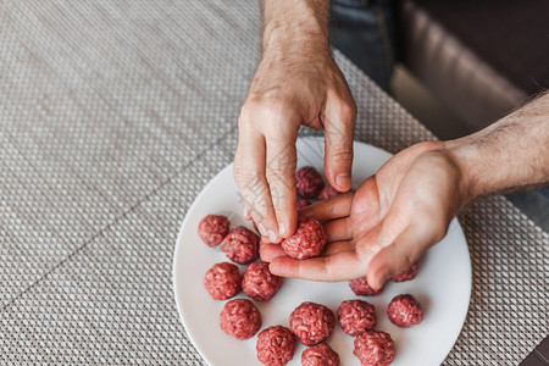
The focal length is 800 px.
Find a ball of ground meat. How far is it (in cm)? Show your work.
Location: (311, 322)
Edges: (290, 321), (334, 325)
Apparent span = √((334 − 290)² + (325 − 321)²) = 44 px
True span ≈ 3.8 cm
Depth = focal length × true span / apparent span = 800 × 3.8 / 44 = 69.1 cm
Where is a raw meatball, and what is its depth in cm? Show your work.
Location: (305, 239)
Edges: (289, 255), (321, 225)
Apparent span = √((321 − 289)² + (255 − 225)²) = 44 px
True span ≈ 3.8 cm
Depth = focal length × true span / apparent span = 800 × 3.8 / 44 = 69.1 cm
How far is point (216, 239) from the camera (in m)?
0.732
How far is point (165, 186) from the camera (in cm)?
79.2
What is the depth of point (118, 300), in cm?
73.3
